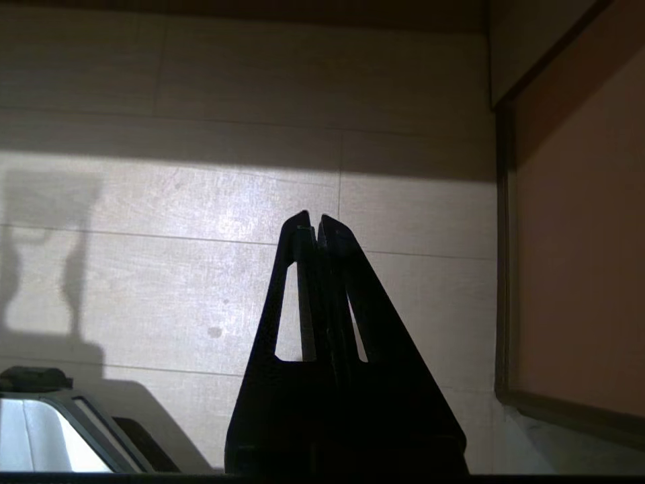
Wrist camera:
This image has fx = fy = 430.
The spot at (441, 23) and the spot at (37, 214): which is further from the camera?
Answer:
the spot at (441, 23)
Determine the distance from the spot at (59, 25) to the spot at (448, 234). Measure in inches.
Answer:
around 28.9 inches
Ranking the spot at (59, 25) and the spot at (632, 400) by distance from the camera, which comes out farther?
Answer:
the spot at (59, 25)
